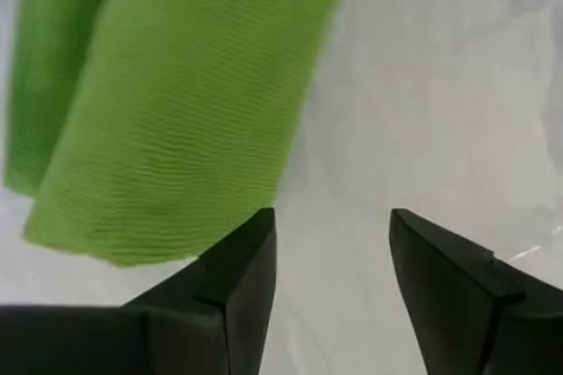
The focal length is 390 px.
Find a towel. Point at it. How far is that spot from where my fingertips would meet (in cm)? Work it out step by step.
Where the fingertips would meet: at (338, 233), depth ≈ 11.0 cm
Towel: at (170, 36), depth ≈ 12.2 cm
Ahead = object depth − fingertip depth = 12.2 − 11.0 = 1.2 cm
Right of the fingertips ≈ -5.3 cm
Down from the fingertips ≈ -6.1 cm
Distance = √(ahead² + right² + down²) = √(1.2² + (-5.3)² + (-6.1)²) = 8.2 cm
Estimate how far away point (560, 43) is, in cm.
21.1
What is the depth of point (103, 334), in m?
0.035
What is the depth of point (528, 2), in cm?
20.1
